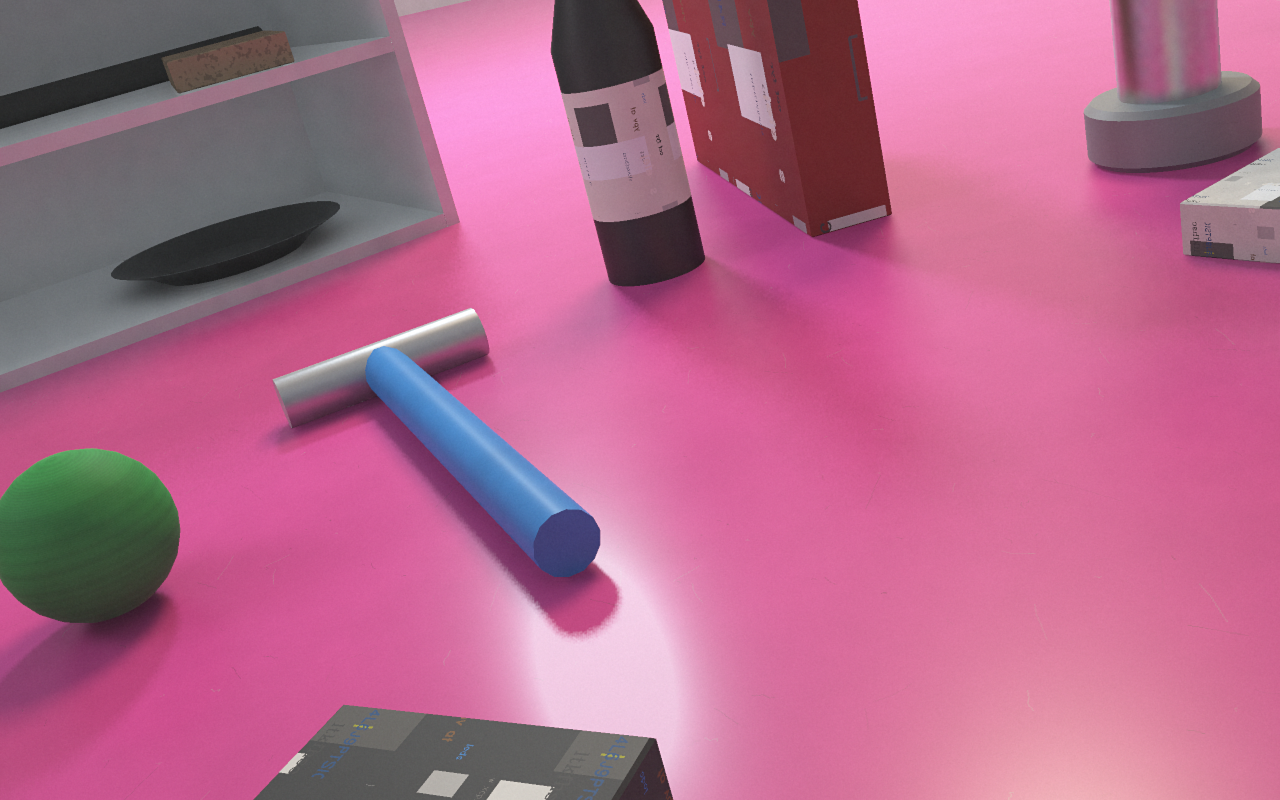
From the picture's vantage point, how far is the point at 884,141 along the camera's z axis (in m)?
0.91

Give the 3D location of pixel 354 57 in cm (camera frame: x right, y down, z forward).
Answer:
(-21.5, -25.8, 92.7)

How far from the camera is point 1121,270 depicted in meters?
0.56

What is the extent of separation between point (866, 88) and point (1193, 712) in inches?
18.92

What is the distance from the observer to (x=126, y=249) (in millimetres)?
1138

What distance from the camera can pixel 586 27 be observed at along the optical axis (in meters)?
0.67

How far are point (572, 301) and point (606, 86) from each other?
0.413 feet

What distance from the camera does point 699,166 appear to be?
3.216ft

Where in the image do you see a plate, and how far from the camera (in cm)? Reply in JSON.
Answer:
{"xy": [228, 246], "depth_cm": 105.6}

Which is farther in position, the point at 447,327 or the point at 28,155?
the point at 28,155

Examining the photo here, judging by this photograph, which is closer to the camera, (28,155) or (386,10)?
(28,155)

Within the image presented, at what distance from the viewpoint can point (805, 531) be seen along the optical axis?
0.41 metres

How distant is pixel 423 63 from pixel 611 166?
1.91 meters

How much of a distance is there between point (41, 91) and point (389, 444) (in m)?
0.64

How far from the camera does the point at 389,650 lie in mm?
407

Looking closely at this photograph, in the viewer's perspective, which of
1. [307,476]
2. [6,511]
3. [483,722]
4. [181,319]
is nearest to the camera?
[483,722]

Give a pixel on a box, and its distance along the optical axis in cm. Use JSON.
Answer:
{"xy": [227, 60], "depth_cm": 89.9}

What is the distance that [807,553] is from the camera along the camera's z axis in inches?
15.80

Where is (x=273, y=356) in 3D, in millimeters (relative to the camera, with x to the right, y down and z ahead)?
(-228, -27, 765)
